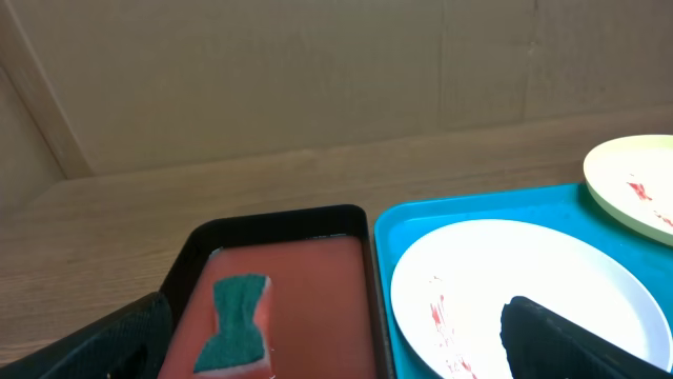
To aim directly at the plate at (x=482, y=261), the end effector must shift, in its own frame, down.
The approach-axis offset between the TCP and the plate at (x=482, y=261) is 18.6 cm.
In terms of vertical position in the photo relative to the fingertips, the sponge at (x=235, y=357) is further down.
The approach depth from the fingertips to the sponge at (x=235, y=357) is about 9.2 cm.
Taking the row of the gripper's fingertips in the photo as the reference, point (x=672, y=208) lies above it.
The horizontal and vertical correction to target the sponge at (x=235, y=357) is 7.2 cm to the left and 13.9 cm down.
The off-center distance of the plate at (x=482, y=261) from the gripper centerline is 13.5 cm to the right.
